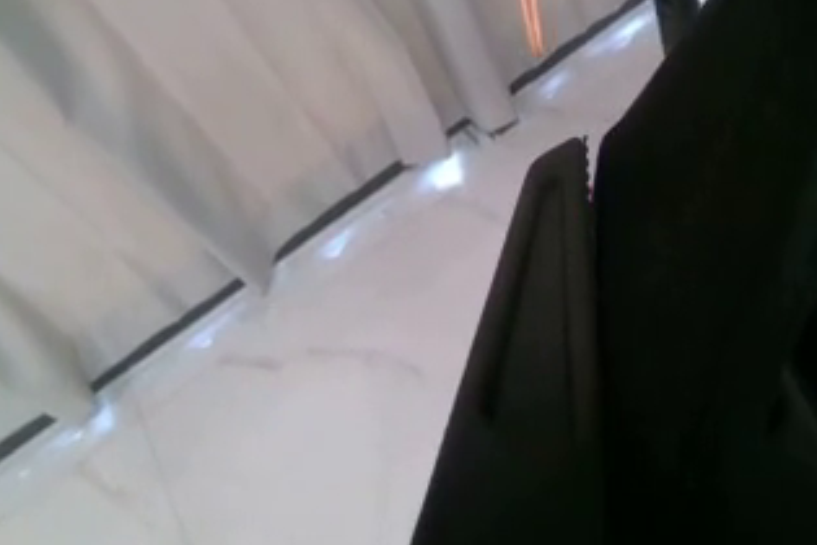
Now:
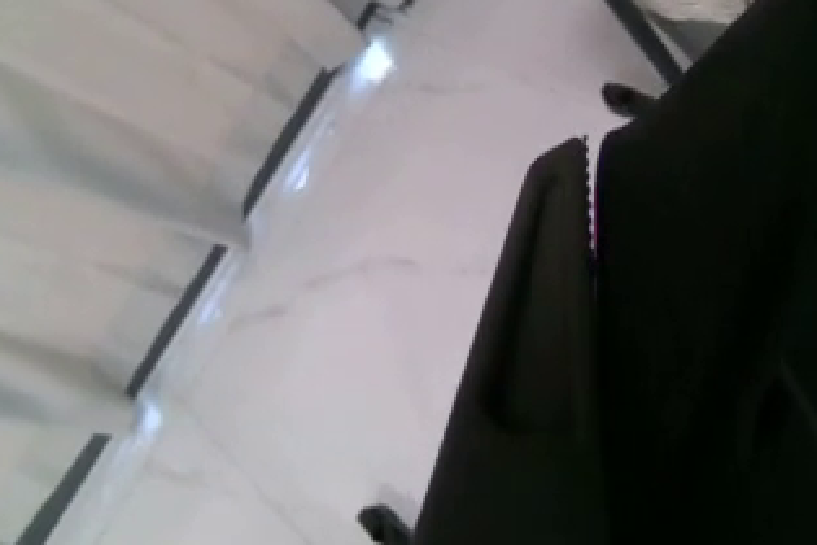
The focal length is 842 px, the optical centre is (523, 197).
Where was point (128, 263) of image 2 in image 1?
[151, 266]
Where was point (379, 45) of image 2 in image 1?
[458, 158]
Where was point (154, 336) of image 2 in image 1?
[141, 342]
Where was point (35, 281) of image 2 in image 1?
[63, 250]
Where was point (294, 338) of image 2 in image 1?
[276, 398]
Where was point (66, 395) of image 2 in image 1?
[38, 367]
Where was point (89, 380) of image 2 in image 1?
[65, 360]
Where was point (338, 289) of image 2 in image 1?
[337, 368]
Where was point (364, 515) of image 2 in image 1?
out of view
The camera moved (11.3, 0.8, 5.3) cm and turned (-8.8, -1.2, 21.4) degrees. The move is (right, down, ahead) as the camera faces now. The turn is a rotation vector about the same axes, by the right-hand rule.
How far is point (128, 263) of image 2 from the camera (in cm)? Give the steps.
Match in image 1: (151, 266)
Lens distortion: small
Corrected for the turn = (151, 266) rotated by (8.8, 1.2, -21.4) degrees = (202, 265)
Parallax in x = 202 - 128 = 74 px
Pixels from centre = 202 - 523 = -321 px
Depth = (focal length × move right - pixels from centre × move ahead) / parallax = (842 × 11.3 - (-321) × 5.3) / 74 = (9514.6 - (-1701.3)) / 74 = 11215.9 / 74 = 151.6 cm
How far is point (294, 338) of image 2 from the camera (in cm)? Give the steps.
Match in image 1: (276, 398)
Lens distortion: small
Corrected for the turn = (276, 398) rotated by (8.8, 1.2, -21.4) degrees = (366, 337)
Parallax in x = 366 - 294 = 72 px
Pixels from centre = 366 - 523 = -157 px
Depth = (focal length × move right - pixels from centre × move ahead) / parallax = (842 × 11.3 - (-157) × 5.3) / 72 = (9514.6 - (-832.1)) / 72 = 10346.7 / 72 = 143.7 cm
